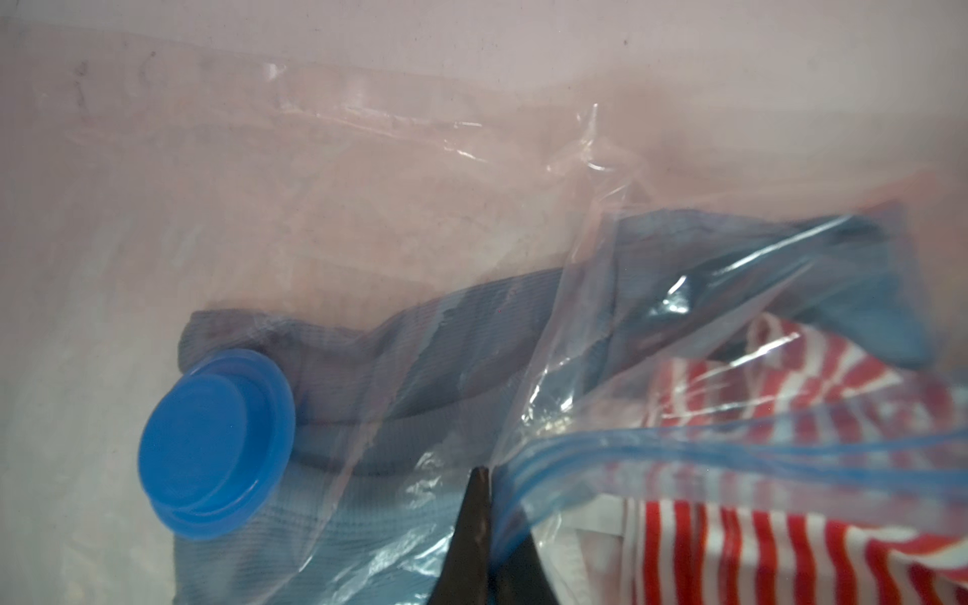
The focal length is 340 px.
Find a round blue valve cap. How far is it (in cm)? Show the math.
Location: (214, 445)
Opposite edges: (165, 395), (272, 491)
Size in pixels = √((272 - 165)² + (491 - 395)²) = 144 px
True size ≈ 4.3 cm
Depth = focal length × true size / size in pixels = 340 × 4.3 / 144 = 10.2 cm
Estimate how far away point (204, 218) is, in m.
0.14
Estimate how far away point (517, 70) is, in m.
0.14
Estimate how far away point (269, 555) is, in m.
0.13
